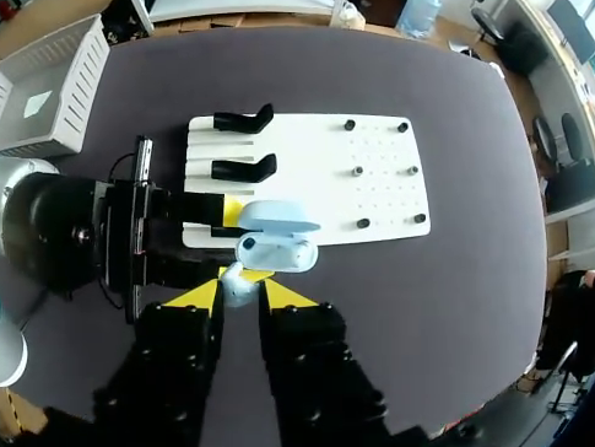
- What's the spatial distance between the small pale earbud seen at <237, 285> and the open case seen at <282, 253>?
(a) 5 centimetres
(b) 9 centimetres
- a
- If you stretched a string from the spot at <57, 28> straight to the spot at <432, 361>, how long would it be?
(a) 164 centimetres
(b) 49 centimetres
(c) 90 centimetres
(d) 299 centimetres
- d
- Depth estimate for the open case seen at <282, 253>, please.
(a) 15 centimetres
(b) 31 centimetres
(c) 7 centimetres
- a
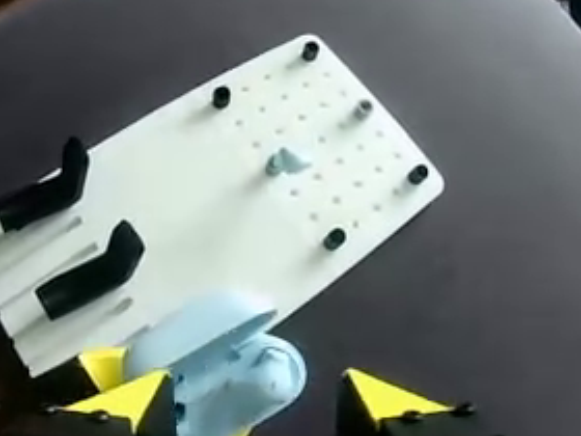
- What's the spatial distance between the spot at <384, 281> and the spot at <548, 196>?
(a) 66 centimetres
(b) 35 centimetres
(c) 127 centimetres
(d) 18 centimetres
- d
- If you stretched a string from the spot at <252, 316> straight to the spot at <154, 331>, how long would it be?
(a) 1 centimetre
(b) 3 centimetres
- b
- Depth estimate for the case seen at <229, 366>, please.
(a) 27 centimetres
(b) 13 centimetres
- b
